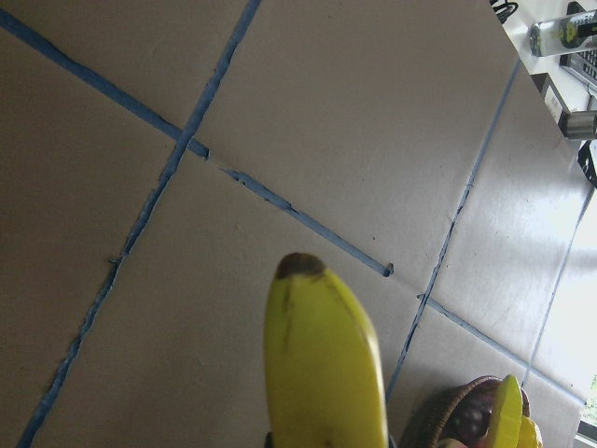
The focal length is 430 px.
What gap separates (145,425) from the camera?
1.207 feet

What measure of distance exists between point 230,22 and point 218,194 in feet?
0.480

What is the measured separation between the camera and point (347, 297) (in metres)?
0.130

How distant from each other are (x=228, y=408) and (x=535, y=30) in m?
0.913

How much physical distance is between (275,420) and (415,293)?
1.568ft

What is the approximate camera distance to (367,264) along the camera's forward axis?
514 millimetres

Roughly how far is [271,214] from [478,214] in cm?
37.6

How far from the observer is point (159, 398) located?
0.373 m

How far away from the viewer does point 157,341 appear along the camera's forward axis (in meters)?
0.366

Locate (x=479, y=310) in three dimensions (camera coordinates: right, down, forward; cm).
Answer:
(28.7, 13.3, 68.8)

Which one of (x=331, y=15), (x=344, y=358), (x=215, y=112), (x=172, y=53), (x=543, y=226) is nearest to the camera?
(x=344, y=358)

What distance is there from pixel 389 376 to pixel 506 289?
0.304 metres

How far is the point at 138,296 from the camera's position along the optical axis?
351 mm

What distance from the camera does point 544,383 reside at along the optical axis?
88.7 centimetres

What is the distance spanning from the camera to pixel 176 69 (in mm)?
346

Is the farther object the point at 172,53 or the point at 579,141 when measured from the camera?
the point at 579,141

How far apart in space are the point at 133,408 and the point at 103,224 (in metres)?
0.157

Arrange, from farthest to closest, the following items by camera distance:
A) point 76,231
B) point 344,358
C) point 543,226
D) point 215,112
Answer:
point 543,226 → point 215,112 → point 76,231 → point 344,358

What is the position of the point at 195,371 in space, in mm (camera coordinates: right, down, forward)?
(-93, 131, 392)

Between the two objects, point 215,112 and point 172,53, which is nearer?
point 172,53

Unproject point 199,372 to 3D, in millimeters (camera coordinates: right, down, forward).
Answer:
(-91, 133, 394)

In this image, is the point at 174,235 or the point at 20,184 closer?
the point at 20,184

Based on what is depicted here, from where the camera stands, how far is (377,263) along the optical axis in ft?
1.722
